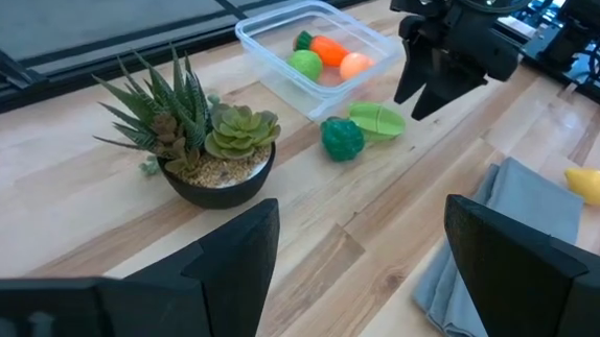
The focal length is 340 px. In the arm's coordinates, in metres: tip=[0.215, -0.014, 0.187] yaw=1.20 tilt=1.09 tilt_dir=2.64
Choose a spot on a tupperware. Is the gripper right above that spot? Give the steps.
Tupperware: pixel (317, 50)
Going straight down, the gripper lands: below the picture
Offset right in the picture ≈ 0.014 m
Offset up in the picture ≈ 0.381 m
Picture right, in the arm's axes = (cos(yaw), sin(yaw)) = (cos(1.20), sin(1.20)) = (0.362, 0.932)
Picture up, in the arm's axes = (-sin(yaw), cos(yaw)) = (-0.932, 0.362)
Move = offset right * picture right + offset up * picture up = 0.014 * (0.362, 0.932) + 0.381 * (-0.932, 0.362) = (-0.350, 0.151) m
Target = tip + move = (0.215, -0.014) + (-0.350, 0.151) = (-0.135, 0.137) m
Distance to move = sqrt((-0.350)^2 + 0.151^2) = 0.381 m
Lined up (within 0.02 m)? 0.381 >= 0.02, so no
